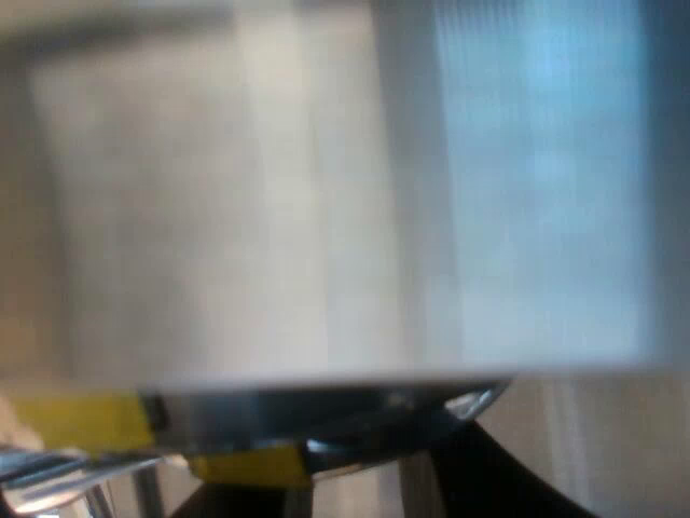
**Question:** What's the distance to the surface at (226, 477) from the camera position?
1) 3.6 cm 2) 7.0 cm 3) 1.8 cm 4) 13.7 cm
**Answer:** 2)

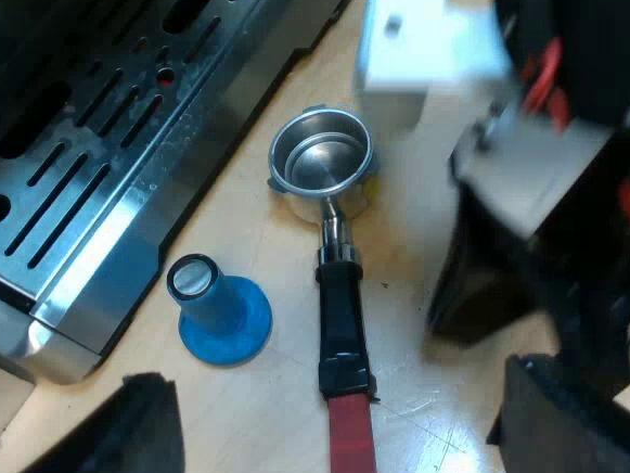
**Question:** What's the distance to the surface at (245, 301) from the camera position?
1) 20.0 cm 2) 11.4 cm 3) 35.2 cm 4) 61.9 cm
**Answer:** 3)

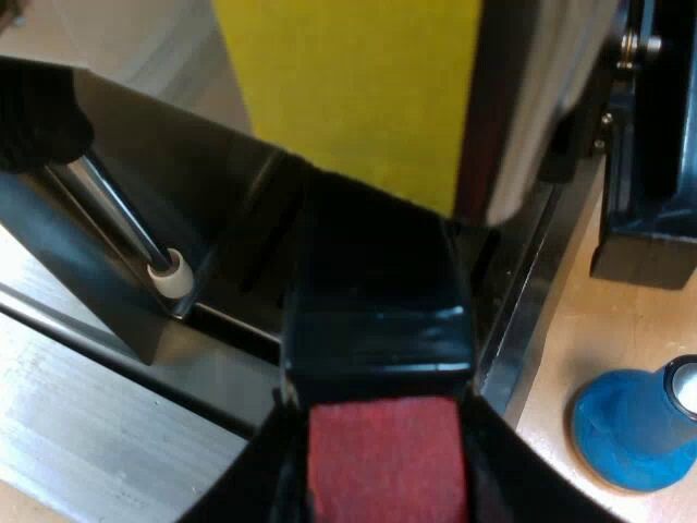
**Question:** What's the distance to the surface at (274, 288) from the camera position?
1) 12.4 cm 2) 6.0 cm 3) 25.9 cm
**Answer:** 3)

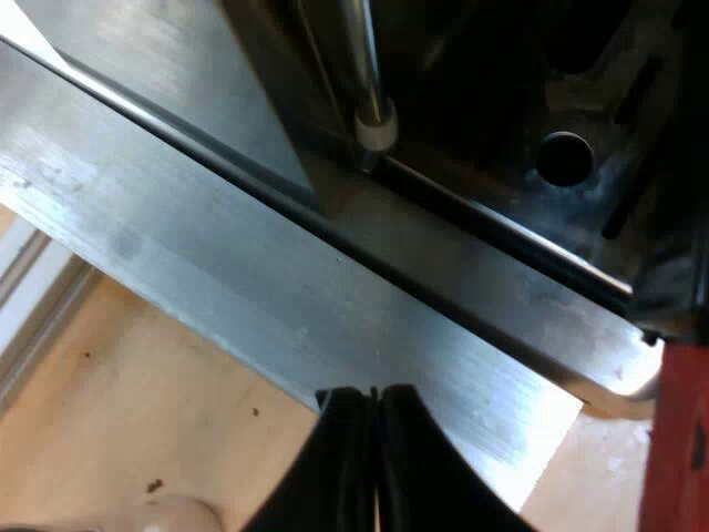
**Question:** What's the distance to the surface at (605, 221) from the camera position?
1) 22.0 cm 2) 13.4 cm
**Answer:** 1)

